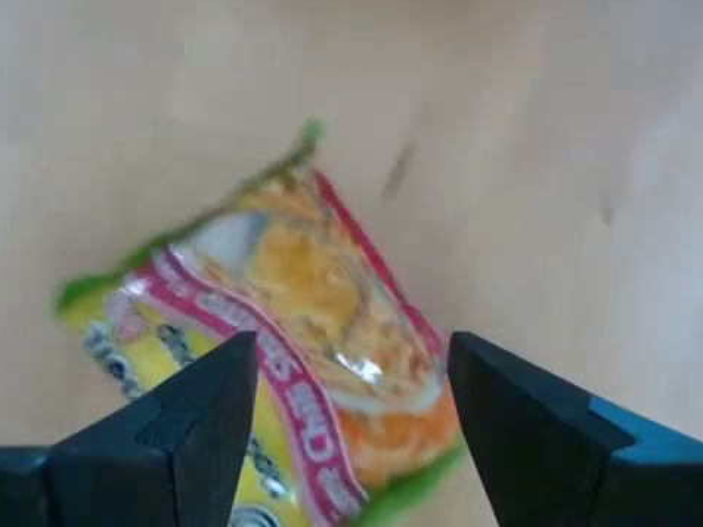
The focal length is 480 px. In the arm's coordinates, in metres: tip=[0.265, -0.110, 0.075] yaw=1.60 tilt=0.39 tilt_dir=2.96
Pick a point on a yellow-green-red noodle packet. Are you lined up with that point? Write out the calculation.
Yellow-green-red noodle packet: pixel (290, 350)
Going straight down, the gripper lands at: (327, 329)
Error right in the image ~ -0.011 m
Error up in the image ~ -0.007 m
Image right, in the arm's axes = (cos(yaw), sin(yaw)) = (cos(1.60), sin(1.60)) = (-0.029, 1.000)
Image up, in the arm's axes = (-sin(yaw), cos(yaw)) = (-1.000, -0.029)
Move = error right * image right + error up * image up = -0.011 * (-0.029, 1.000) + (-0.007) * (-1.000, -0.029) = (0.007, -0.011) m
Target = tip + move = (0.265, -0.110) + (0.007, -0.011) = (0.272, -0.121) m
Length of the move = sqrt(0.007**2 + (-0.011)**2) = 0.013 m
Lined up (within 0.02 m)? 0.013 < 0.02, so yes
